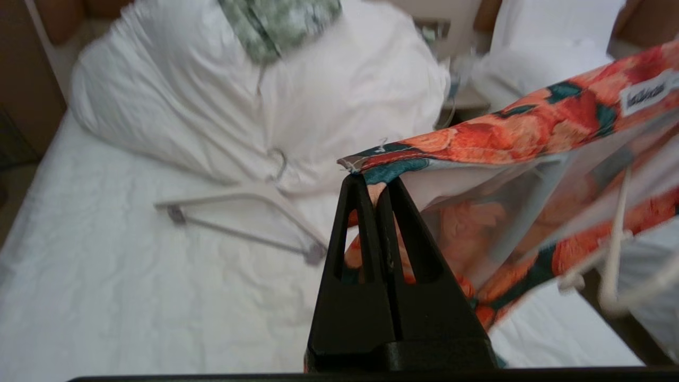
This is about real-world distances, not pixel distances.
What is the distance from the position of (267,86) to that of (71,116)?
667mm

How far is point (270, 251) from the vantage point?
773 millimetres

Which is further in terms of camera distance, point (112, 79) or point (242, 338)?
point (112, 79)

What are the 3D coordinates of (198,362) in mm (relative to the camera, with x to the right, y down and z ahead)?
(-236, 282, 580)

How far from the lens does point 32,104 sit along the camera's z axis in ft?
4.736

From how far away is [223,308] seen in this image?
66.0cm

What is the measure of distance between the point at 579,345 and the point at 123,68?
47.34 inches

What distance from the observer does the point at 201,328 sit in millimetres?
624

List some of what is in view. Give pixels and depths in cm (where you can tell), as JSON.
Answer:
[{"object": "grey-white hanger", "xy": [243, 212]}, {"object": "pillows", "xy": [211, 121], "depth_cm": 84.3}, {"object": "shirt", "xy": [531, 127]}]

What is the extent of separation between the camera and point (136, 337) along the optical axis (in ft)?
1.958

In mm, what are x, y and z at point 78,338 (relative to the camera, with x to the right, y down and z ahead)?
(-441, 243, 582)

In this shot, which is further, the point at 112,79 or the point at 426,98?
the point at 426,98

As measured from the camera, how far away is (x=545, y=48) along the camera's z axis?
63.52 inches

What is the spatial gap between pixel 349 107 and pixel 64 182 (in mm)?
723

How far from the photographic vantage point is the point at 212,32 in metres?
0.758

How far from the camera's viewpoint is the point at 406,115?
1001 mm

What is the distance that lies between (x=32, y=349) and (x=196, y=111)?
562mm

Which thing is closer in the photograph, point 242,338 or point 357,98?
point 242,338
